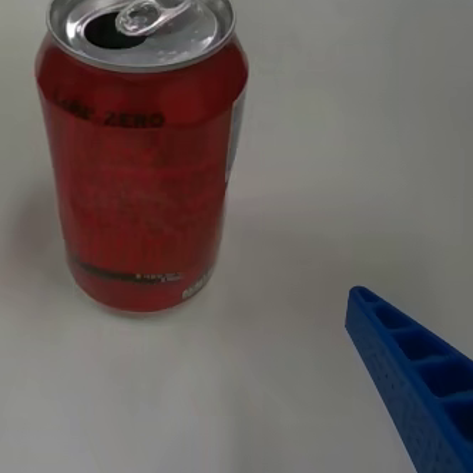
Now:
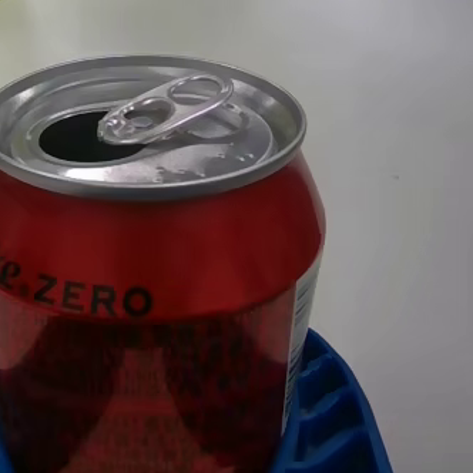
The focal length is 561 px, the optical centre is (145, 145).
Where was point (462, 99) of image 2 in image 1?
out of view
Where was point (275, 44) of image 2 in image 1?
out of view
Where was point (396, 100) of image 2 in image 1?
out of view
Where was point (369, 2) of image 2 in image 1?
out of view
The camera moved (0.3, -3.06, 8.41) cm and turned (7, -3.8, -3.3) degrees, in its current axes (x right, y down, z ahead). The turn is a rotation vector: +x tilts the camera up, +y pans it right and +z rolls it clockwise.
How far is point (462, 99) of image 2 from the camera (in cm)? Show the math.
Same point in image 1: out of view, so can't triangulate
Depth by eye ≈ 34.3 cm
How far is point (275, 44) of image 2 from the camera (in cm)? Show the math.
Same point in image 1: out of view, so can't triangulate
Depth by eye ≈ 39.6 cm
